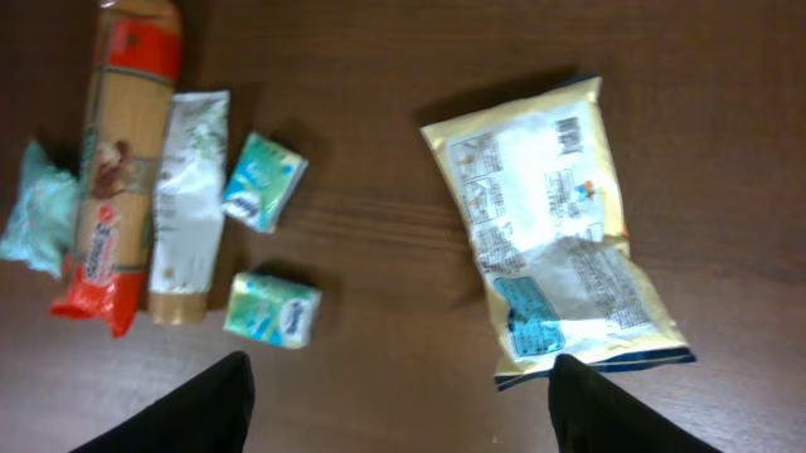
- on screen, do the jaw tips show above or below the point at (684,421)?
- Above.
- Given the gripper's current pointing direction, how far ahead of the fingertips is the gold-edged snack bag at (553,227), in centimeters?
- 20.5 cm.
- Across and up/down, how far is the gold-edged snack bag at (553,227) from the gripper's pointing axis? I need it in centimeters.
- Right 11.4 cm and down 5.7 cm.
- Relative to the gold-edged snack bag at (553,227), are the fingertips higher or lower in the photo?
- Lower.
